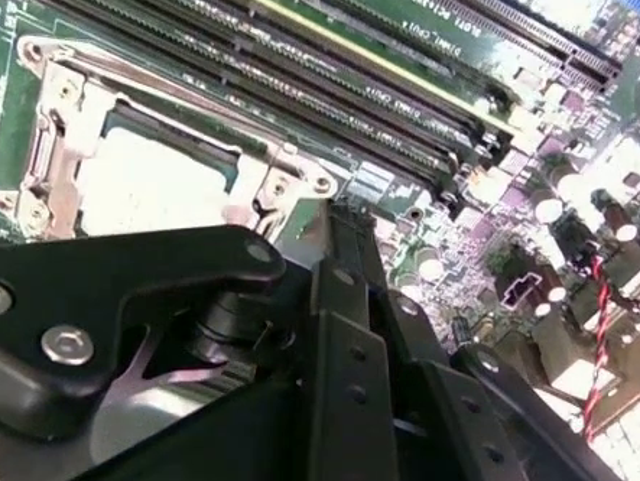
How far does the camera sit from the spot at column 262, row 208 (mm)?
185
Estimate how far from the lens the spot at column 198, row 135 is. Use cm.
17.3
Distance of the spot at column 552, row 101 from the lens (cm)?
16.7
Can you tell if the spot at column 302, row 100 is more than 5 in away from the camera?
yes
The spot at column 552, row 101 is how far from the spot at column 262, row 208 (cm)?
9.1
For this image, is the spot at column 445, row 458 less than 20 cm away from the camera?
yes
